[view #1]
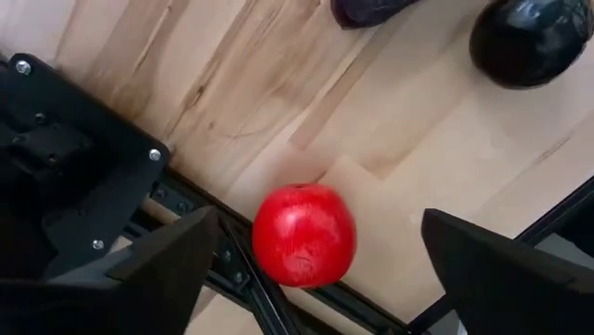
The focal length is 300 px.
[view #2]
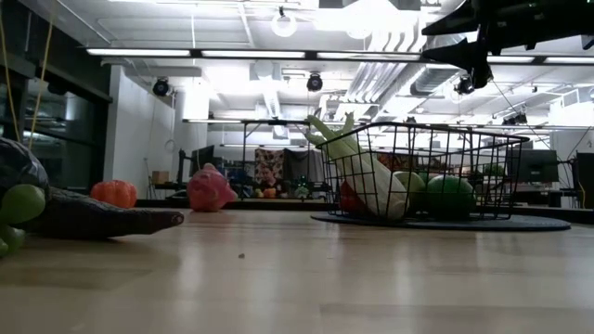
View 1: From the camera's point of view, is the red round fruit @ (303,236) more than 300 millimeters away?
nope
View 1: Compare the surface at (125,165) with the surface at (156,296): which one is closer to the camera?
The surface at (156,296), I think.
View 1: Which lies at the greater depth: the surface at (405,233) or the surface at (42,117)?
Probably the surface at (405,233).
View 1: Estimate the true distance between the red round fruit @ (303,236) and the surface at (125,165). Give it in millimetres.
Around 157 millimeters.
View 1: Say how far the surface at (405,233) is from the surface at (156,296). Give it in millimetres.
279 millimeters or so.
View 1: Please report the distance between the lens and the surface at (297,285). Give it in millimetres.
Roughly 232 millimeters from the viewpoint.
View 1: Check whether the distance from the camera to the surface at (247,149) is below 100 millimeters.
nope
